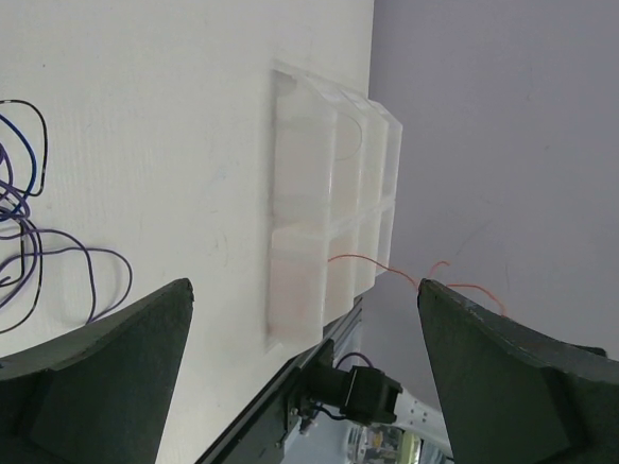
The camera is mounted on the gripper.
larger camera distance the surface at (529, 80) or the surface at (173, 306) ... the surface at (529, 80)
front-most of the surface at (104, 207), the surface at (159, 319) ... the surface at (159, 319)
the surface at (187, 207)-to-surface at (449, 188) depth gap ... 48.4 centimetres
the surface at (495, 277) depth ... 86.3 centimetres
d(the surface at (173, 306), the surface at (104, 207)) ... 19.8 centimetres
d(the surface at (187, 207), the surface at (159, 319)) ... 27.0 centimetres
